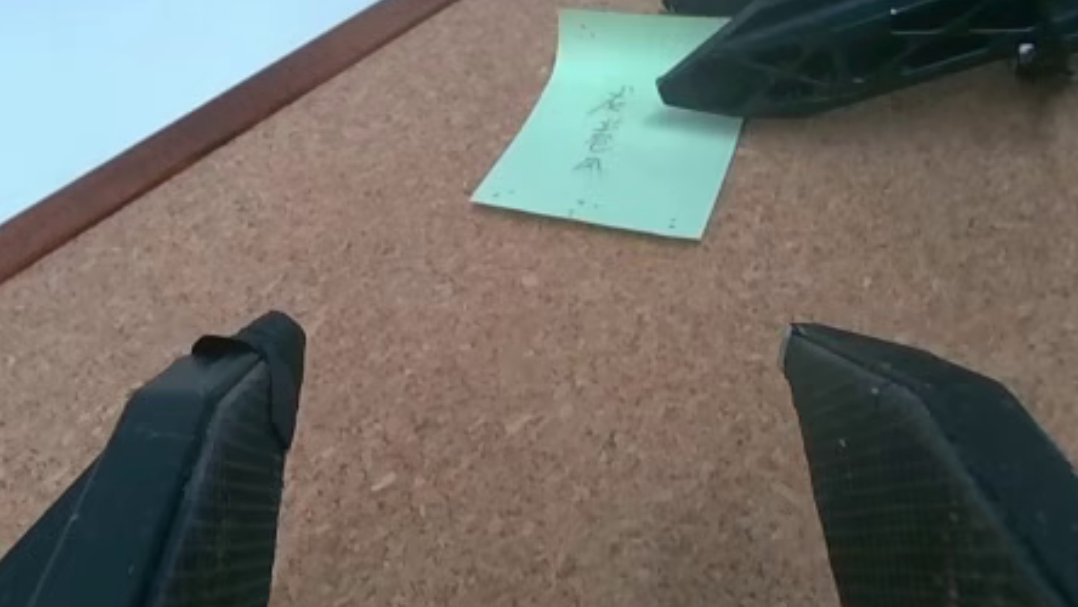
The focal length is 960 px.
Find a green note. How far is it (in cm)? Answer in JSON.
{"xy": [600, 156], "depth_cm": 22.0}
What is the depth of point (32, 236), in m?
0.224
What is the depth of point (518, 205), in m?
0.206
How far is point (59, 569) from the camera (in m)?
0.064
